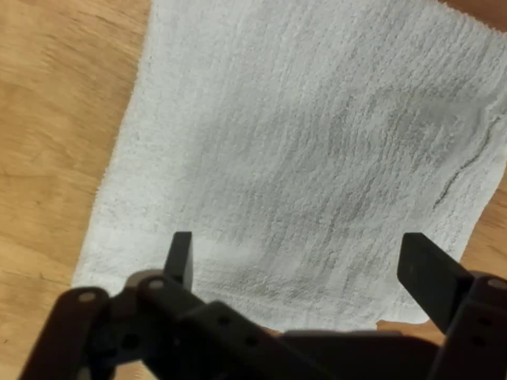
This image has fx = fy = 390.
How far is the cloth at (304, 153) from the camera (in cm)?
23.6
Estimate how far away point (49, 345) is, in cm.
8.9
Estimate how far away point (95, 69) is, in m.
0.207
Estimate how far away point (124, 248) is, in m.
0.238
